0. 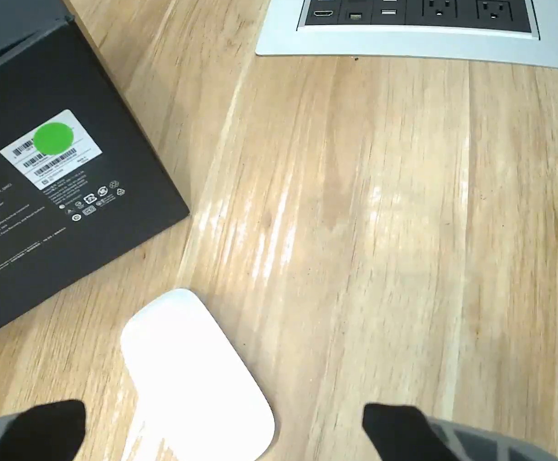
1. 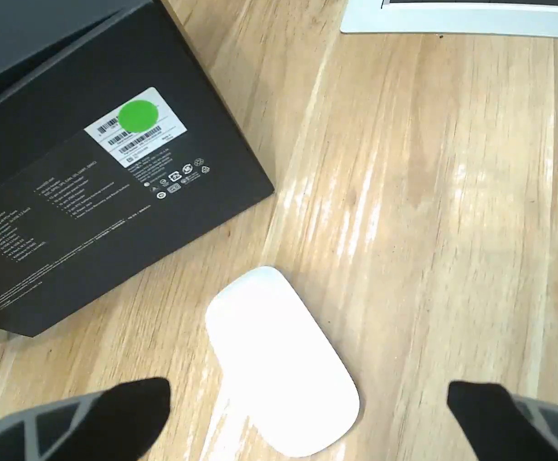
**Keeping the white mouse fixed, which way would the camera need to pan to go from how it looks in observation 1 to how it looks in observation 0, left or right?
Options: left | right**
right

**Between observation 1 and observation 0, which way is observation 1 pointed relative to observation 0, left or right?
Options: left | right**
left

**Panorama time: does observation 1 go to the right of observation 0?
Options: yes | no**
no

